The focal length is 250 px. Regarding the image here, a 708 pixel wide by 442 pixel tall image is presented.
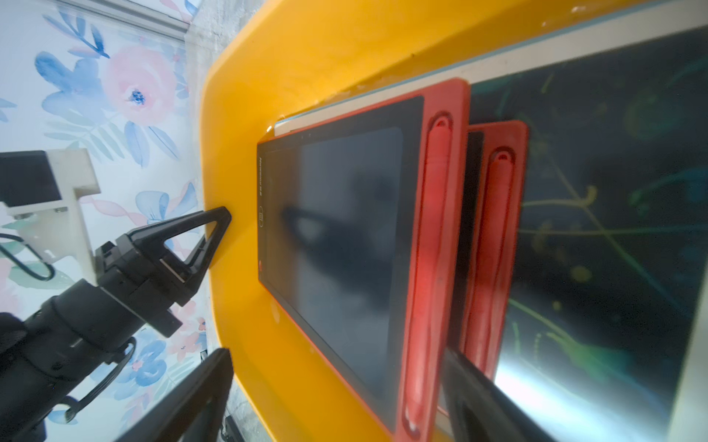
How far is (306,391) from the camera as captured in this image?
20.7 centimetres

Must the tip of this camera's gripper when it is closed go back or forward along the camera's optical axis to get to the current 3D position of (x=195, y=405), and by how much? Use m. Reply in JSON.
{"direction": "back", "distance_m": 0.019}

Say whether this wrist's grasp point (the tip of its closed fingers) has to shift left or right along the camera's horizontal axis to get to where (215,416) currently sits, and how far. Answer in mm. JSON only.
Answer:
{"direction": "left", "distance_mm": 44}

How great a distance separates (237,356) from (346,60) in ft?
0.870

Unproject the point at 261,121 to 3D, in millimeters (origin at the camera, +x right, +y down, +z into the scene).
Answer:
(-78, -89, 243)

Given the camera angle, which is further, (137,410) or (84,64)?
(137,410)

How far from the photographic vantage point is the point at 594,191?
0.279 ft

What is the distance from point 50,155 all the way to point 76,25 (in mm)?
498

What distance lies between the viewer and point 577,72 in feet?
0.285

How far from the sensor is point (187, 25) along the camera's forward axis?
551 millimetres

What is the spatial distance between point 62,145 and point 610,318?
0.726m

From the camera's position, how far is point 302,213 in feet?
0.617

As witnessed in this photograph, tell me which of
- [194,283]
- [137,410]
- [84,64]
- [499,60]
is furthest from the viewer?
[137,410]

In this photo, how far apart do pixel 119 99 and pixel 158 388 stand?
2.114ft

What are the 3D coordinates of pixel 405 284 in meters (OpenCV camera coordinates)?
(0.028, 0.027, 0.110)

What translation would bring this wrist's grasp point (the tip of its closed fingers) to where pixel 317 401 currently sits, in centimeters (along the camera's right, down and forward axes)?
(-1.9, 8.5, 10.3)

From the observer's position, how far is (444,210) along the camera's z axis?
0.301ft

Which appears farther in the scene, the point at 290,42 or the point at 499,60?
the point at 290,42

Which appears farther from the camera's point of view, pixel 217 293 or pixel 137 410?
pixel 137 410

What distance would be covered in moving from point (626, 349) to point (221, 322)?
297 mm

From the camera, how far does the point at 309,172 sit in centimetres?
17.3

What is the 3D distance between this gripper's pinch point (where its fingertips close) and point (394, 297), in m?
0.036

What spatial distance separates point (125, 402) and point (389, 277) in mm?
812

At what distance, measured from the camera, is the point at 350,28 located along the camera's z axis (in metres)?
0.134

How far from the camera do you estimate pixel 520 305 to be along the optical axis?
104 millimetres

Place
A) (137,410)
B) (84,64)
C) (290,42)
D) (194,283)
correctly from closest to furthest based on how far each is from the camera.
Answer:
(290,42) → (194,283) → (84,64) → (137,410)

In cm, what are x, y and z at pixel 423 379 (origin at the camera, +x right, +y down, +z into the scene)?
(3.4, 6.2, 10.3)
